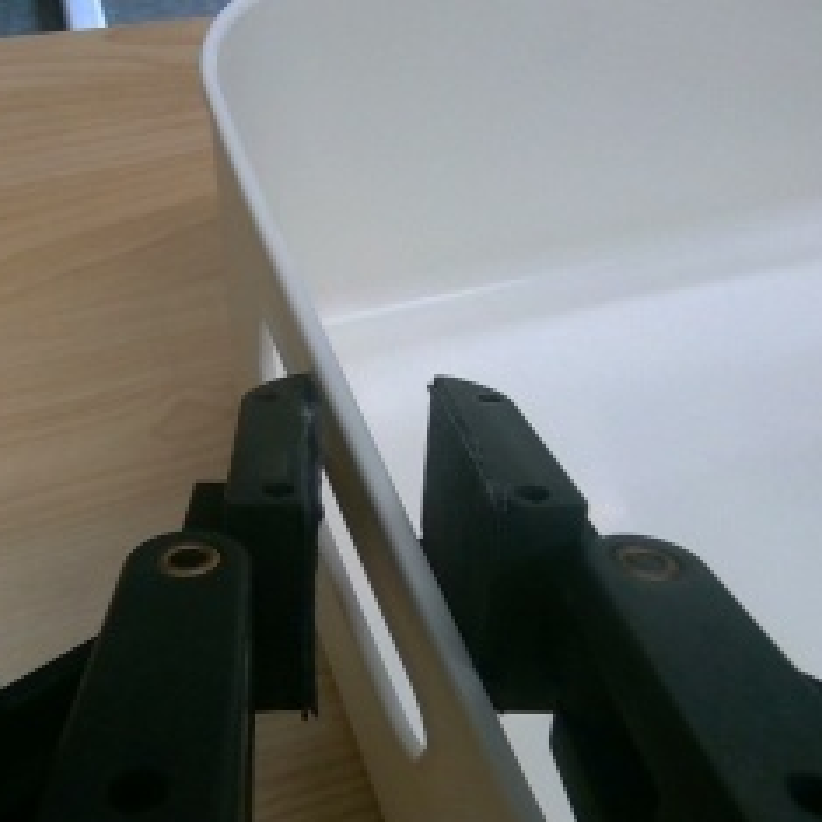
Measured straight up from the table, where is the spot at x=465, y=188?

3 cm

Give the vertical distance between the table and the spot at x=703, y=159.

3 cm

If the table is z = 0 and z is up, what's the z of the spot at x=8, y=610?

0 cm

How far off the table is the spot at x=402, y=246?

2 cm

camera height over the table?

17 cm

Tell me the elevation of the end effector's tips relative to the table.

7 cm

